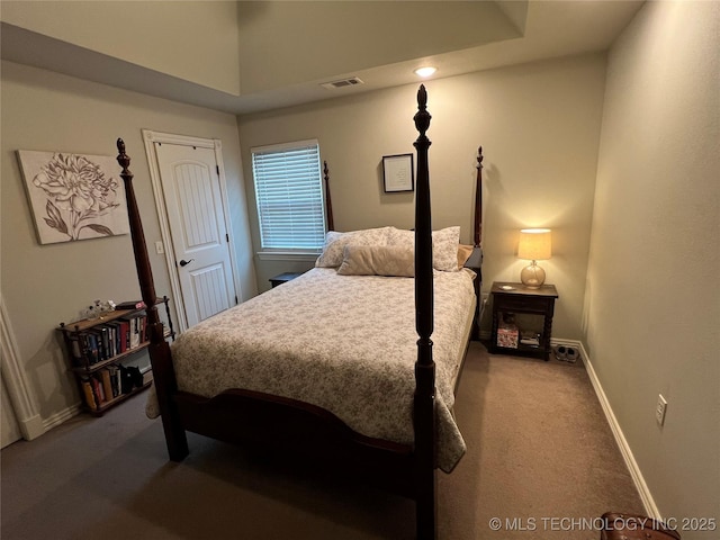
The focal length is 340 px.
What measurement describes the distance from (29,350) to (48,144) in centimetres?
142

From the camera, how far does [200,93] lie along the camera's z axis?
312 cm

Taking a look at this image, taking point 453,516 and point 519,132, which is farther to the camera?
point 519,132

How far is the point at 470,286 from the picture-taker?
8.92 feet

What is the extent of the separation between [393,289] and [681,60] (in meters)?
1.83

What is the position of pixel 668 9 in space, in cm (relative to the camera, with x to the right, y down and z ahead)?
(140, -118, 156)

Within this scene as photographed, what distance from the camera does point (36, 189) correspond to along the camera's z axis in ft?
7.57

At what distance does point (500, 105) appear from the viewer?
2922mm

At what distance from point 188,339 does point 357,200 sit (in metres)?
2.26

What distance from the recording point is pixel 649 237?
1.67 metres

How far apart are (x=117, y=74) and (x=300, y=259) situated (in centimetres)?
230

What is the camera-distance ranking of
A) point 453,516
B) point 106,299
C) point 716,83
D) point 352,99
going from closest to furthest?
1. point 716,83
2. point 453,516
3. point 106,299
4. point 352,99

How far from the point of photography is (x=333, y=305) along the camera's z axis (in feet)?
7.32

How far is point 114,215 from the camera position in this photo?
277 centimetres

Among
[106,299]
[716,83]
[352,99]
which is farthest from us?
[352,99]

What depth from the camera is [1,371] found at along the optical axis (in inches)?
87.0

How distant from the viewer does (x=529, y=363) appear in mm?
2867

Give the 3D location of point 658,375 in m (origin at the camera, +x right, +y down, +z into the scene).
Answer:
(1.31, 0.46, 1.51)

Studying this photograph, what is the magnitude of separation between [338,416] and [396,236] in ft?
6.44

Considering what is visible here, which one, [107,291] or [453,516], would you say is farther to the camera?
[107,291]

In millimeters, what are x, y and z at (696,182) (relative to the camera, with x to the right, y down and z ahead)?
(1243, -322, 1271)

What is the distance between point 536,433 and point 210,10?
3.93 metres

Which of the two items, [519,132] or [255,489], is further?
[519,132]
